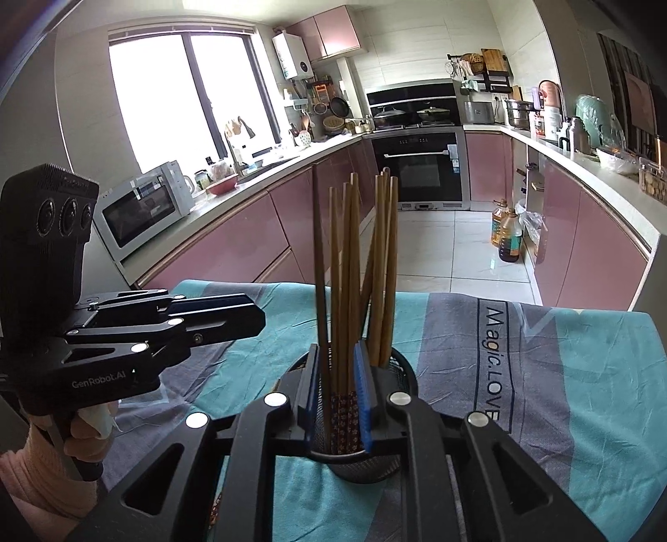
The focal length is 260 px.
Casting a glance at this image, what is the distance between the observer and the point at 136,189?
2.096ft

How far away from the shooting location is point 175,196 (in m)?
0.775

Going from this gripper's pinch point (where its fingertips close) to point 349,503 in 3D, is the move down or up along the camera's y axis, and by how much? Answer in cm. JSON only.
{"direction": "down", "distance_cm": 12.5}

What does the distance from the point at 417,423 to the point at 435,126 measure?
84.24 inches

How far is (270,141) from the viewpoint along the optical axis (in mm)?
1878

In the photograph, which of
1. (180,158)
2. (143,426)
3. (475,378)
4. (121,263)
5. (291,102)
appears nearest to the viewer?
(475,378)

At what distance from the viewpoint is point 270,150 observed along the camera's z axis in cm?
179.3

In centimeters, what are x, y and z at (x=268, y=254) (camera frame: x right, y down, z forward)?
(-28.9, -14.6, 106.6)

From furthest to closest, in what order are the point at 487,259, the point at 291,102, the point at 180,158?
1. the point at 291,102
2. the point at 487,259
3. the point at 180,158

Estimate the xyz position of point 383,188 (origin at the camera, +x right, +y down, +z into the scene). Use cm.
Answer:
(2.7, -5.7, 13.5)

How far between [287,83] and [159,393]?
2.430 m

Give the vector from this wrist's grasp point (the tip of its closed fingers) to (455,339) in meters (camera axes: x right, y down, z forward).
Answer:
(0.118, 0.014, 0.103)

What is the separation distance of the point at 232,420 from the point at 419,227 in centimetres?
202.7

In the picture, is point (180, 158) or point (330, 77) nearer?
point (180, 158)

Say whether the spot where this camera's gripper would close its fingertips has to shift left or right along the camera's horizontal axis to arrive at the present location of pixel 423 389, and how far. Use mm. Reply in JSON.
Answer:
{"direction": "right", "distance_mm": 77}

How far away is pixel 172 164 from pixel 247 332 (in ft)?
3.266

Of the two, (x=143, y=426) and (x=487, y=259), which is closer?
(x=143, y=426)

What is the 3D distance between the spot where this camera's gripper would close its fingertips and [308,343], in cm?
16.6

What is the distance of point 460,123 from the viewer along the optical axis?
5.429 feet

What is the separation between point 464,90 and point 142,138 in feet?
8.196

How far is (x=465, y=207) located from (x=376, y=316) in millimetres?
2203

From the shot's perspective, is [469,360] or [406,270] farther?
[406,270]

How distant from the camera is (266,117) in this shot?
1.783 m

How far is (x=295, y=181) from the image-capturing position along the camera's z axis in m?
1.197

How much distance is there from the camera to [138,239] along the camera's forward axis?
692 mm

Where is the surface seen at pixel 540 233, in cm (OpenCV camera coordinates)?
(101.1, -27.2, 94.4)

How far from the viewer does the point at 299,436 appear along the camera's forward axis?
6.5 cm
